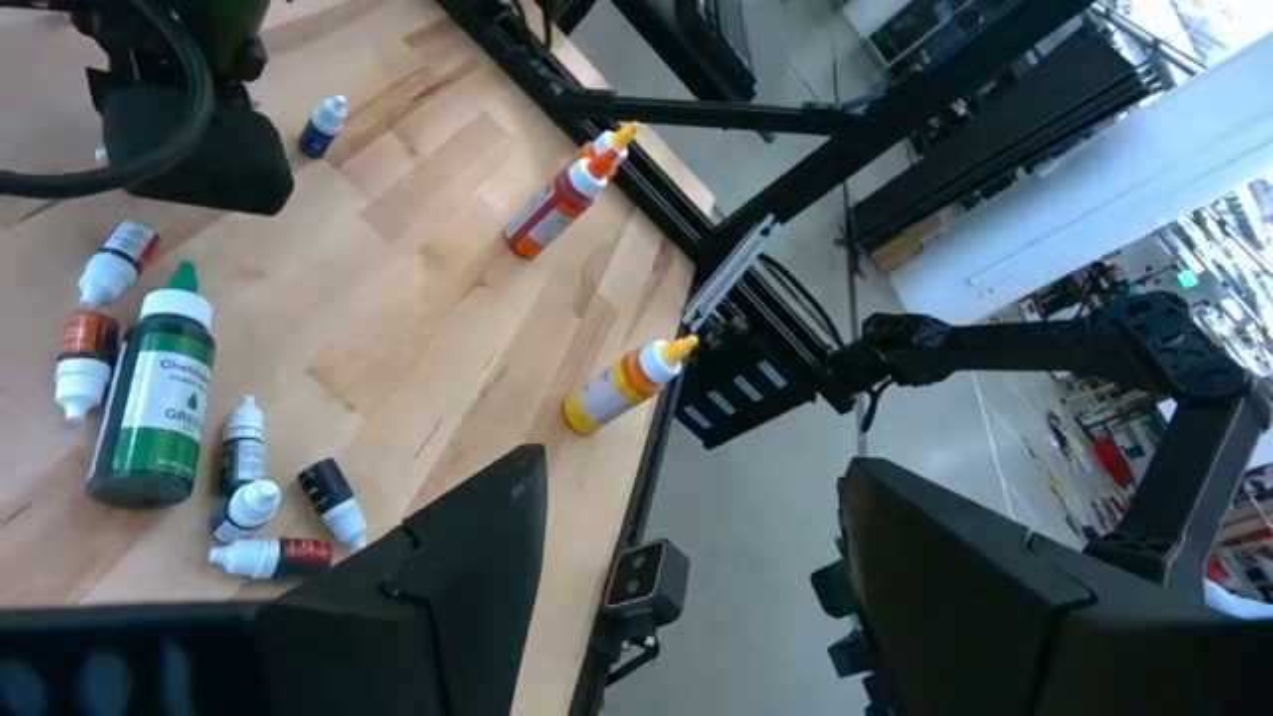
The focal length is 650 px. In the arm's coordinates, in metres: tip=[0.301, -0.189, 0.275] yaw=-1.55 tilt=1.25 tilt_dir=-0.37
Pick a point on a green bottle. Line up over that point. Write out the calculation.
Green bottle: at (144, 470)
Going straight down, the gripper lands: below the picture
Error right in the picture: about -0.046 m
Error up in the picture: about 0.076 m
Picture right, in the arm's axes = (cos(yaw), sin(yaw)) = (cos(-1.55), sin(-1.55)) = (0.021, -1.000)
Picture up, in the arm's axes = (-sin(yaw), cos(yaw)) = (1.000, 0.021)
Move = error right * picture right + error up * picture up = -0.046 * (0.021, -1.000) + 0.076 * (1.000, 0.021) = (0.075, 0.048) m
Target = tip + move = (0.301, -0.189) + (0.075, 0.048) = (0.376, -0.141) m
Distance to move = sqrt(0.075^2 + 0.048^2) = 0.089 m
Lined up before moving (within 0.02 m)? 0.089 >= 0.02, so no
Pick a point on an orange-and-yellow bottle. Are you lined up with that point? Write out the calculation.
Orange-and-yellow bottle: at (647, 368)
Going straight down, the gripper lands: below the picture
Error right in the picture: about 0.170 m
Error up in the picture: about 0.229 m
Picture right, in the arm's axes = (cos(yaw), sin(yaw)) = (cos(-1.55), sin(-1.55)) = (0.021, -1.000)
Picture up, in the arm's axes = (-sin(yaw), cos(yaw)) = (1.000, 0.021)
Move = error right * picture right + error up * picture up = 0.170 * (0.021, -1.000) + 0.229 * (1.000, 0.021) = (0.233, -0.165) m
Target = tip + move = (0.301, -0.189) + (0.233, -0.165) = (0.534, -0.354) m
Distance to move = sqrt(0.233^2 + (-0.165)^2) = 0.286 m
Lined up (within 0.02 m)? 0.286 >= 0.02, so no
